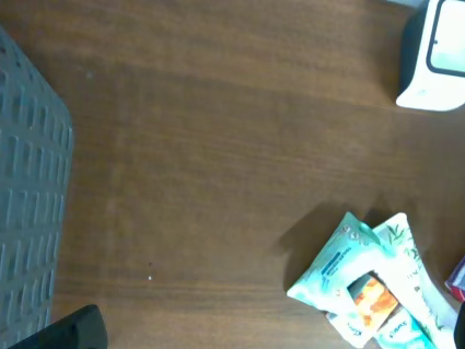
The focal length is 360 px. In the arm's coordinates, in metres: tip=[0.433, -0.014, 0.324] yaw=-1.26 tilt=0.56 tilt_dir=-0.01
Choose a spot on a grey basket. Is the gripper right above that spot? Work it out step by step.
Grey basket: at (1, 118)
Where the gripper would land: (228, 246)
Gap right in the picture ≈ -0.150 m
Gap up in the picture ≈ 0.091 m
Picture right, in the arm's axes = (cos(yaw), sin(yaw)) = (cos(-1.26), sin(-1.26)) = (0.306, -0.952)
Picture up, in the arm's axes = (-sin(yaw), cos(yaw)) = (0.952, 0.306)
Move = gap right × picture right + gap up × picture up = -0.150 × (0.306, -0.952) + 0.091 × (0.952, 0.306) = (0.041, 0.171) m
New position = tip + move = (0.433, -0.014) + (0.041, 0.171) = (0.474, 0.157) m
Distance to move = √(0.041² + 0.171²) = 0.176 m
Lined up (within 0.02 m)? 0.176 ≥ 0.02, so no
